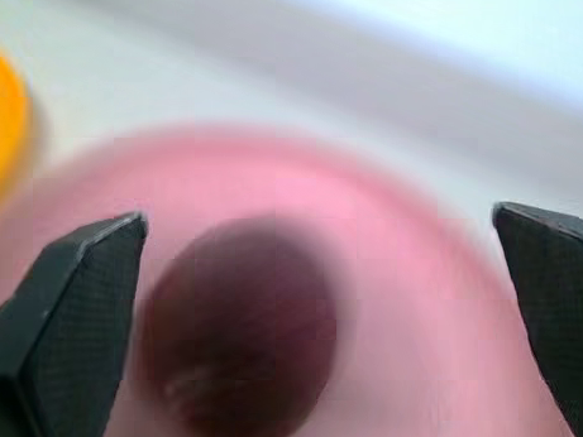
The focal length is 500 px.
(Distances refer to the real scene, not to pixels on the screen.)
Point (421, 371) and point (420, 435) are 2.4 centimetres apart.
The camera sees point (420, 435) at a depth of 17.1 centimetres.
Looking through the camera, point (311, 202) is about 23.7 centimetres away.
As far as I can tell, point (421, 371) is 18.9 centimetres from the camera.
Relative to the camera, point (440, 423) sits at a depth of 17.7 centimetres.
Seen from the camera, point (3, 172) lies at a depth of 19.4 centimetres.
